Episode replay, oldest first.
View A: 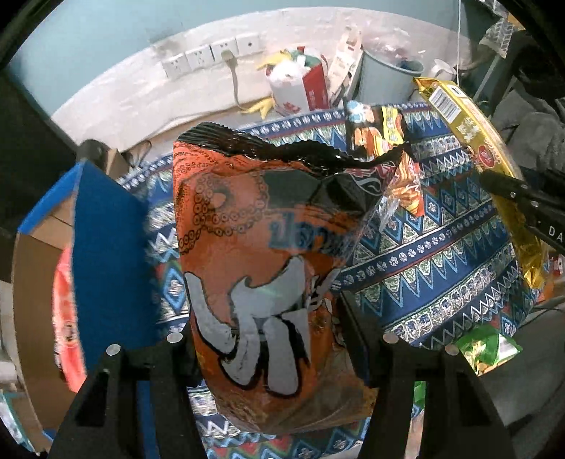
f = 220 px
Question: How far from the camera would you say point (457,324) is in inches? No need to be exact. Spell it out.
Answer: seven inches

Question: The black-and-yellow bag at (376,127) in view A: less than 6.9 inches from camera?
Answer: nope

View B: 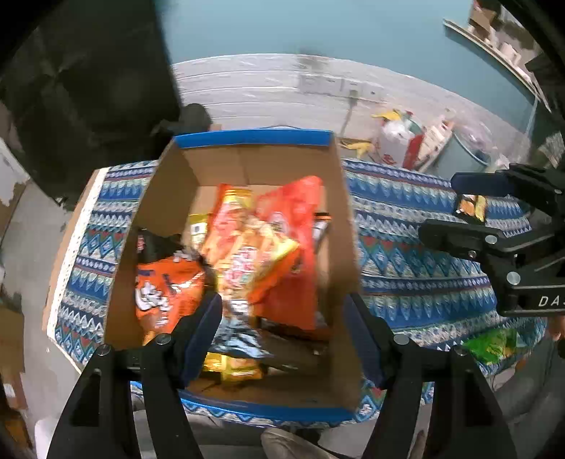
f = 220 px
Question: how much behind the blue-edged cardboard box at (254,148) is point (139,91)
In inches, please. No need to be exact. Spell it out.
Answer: eight inches

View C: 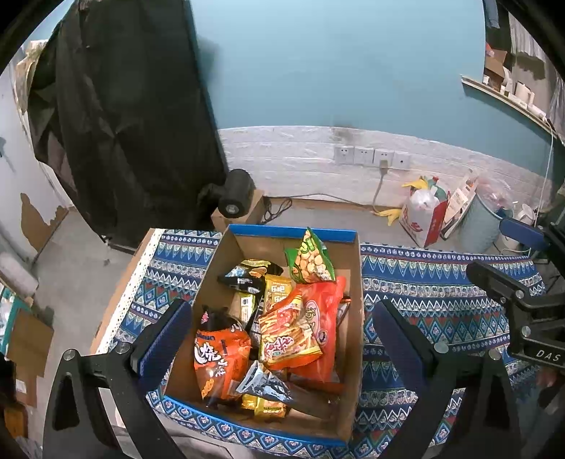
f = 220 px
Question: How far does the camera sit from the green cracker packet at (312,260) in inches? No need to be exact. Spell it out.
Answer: twelve inches

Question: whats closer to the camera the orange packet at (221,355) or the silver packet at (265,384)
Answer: the silver packet

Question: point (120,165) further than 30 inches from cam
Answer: nope

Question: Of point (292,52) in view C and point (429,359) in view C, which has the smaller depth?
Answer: point (429,359) in view C

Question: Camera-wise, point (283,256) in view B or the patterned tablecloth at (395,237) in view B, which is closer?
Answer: point (283,256) in view B

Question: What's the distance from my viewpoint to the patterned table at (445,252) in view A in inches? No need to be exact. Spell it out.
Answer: nine inches

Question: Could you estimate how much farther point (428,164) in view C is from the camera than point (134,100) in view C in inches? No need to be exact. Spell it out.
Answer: fourteen inches

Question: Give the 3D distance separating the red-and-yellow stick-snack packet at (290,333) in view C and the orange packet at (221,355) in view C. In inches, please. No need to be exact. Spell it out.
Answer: four inches

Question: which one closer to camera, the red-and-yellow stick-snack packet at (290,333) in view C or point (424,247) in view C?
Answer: the red-and-yellow stick-snack packet at (290,333) in view C

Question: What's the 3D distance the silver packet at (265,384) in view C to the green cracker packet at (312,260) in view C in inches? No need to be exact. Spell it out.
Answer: seven inches

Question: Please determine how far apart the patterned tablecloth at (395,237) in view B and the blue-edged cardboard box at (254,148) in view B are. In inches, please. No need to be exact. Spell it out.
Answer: ten inches

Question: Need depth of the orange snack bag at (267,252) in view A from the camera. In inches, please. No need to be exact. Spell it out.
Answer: three inches

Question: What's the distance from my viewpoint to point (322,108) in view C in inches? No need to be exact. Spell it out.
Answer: thirty inches

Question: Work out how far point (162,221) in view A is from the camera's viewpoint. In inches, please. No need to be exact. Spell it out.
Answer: nine inches

